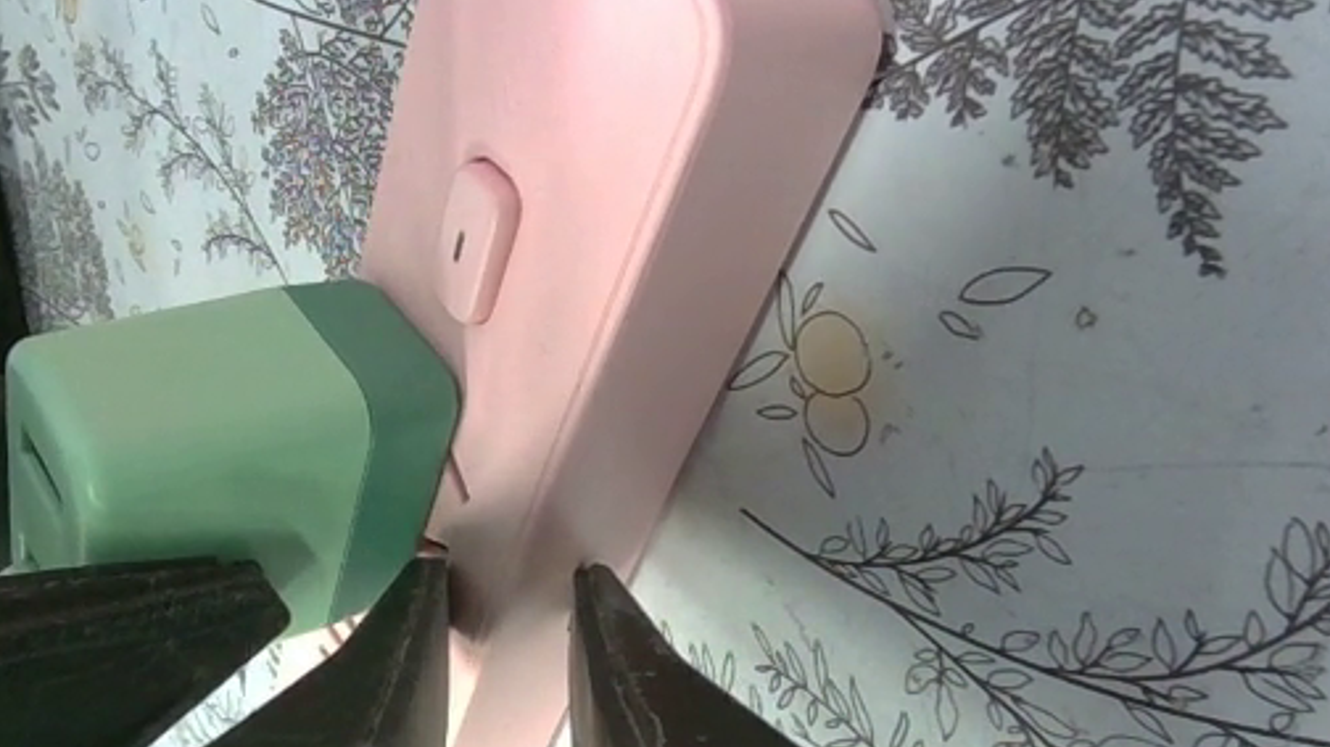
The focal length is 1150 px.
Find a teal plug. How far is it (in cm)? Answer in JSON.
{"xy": [233, 426], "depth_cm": 11.9}
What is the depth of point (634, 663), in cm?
10.5
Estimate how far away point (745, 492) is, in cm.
14.2
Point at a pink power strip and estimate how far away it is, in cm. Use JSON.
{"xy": [637, 69], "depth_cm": 10.2}
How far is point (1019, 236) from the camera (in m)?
0.107
